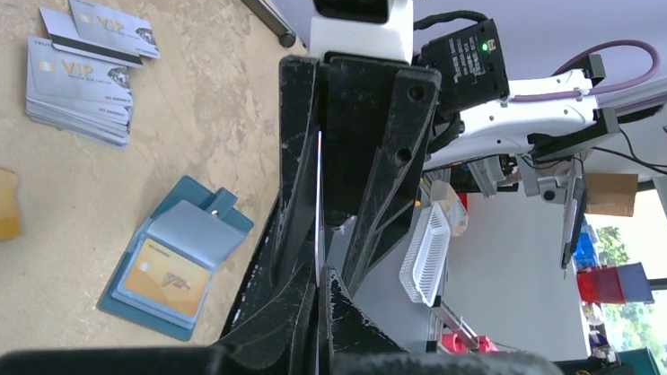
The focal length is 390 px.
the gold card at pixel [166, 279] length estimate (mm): 82
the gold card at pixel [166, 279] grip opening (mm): 52
